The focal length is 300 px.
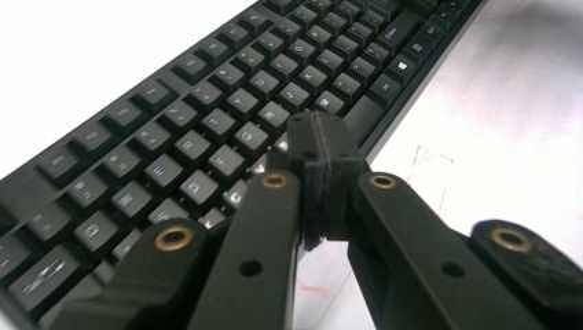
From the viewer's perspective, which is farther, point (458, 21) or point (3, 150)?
point (458, 21)

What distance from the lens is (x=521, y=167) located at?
0.188 meters

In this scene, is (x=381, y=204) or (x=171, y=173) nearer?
(x=381, y=204)

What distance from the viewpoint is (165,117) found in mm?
158

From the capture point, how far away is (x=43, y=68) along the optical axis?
0.192 meters

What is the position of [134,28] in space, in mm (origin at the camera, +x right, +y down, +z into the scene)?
(-116, -101, 217)

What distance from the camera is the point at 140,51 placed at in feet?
0.680

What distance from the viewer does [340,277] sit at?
0.483 feet

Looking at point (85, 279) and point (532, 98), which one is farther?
point (532, 98)

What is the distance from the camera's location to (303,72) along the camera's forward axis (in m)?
0.181

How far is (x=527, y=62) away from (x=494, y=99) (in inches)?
2.31

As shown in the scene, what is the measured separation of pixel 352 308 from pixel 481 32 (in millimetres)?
249

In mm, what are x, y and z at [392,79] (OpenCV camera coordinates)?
(65, -55, 192)

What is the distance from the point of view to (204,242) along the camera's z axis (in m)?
0.063

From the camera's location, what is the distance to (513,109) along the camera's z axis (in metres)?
0.211

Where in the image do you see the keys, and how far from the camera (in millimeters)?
[206,117], 160 millimeters

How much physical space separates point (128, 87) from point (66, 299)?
12.8 centimetres
